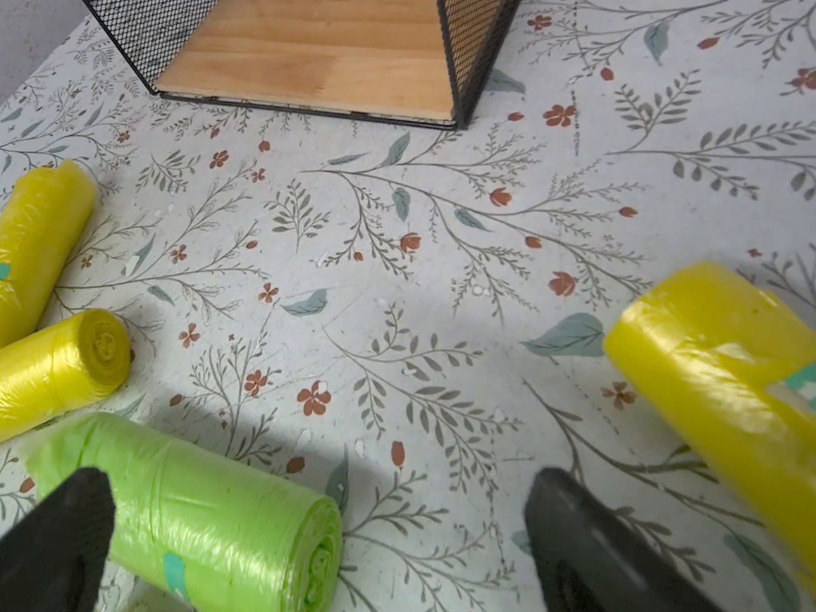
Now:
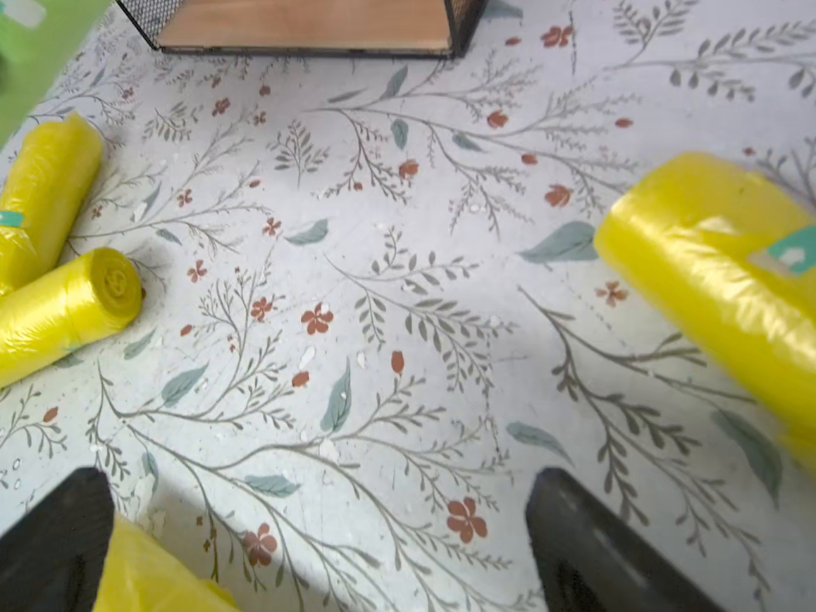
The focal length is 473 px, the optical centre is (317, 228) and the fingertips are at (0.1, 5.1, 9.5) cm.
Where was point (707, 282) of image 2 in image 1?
[724, 408]
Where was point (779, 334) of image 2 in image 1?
[801, 474]
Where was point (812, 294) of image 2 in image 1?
out of view
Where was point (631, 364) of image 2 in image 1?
[640, 475]
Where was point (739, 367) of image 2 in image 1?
[759, 500]
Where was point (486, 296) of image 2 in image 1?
[490, 388]
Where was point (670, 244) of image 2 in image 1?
[685, 362]
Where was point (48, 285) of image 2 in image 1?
[33, 349]
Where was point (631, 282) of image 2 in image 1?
[640, 389]
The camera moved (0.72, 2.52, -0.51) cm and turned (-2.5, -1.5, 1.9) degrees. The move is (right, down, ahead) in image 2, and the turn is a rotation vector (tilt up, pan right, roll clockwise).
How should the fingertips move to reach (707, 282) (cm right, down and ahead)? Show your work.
In image 1: (724, 408)
Lens distortion: small, but non-square pixels can throw off triangulation
Depth ≈ 15.0 cm
Right of the camera = (x - centre x) · depth / focal length = (707 - 317) · 15.0 / 473 = 12.4 cm
Down from the camera = (y - centre y) · depth / focal length = (282 - 228) · 15.0 / 473 = 1.7 cm
From the fingertips = (right, down, depth) - fingertips = (12.4, 1.7, 15.0) - (0.1, 5.1, 9.5) = (12.3, -3.4, 5.5) cm
Between the fingers? no
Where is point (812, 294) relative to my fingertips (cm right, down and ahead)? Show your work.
In image 1: out of view, so can't triangulate
Depth ≈ 13.2 cm
Right of the camera = (x - centre x) · depth / focal length = (812 - 317) · 13.2 / 473 = 13.8 cm
Down from the camera = (y - centre y) · depth / focal length = (294 - 228) · 13.2 / 473 = 1.8 cm
From the fingertips = (right, down, depth) - fingertips = (13.8, 1.8, 13.2) - (0.1, 5.1, 9.5) = (13.7, -3.3, 3.7) cm
Between the fingers? no
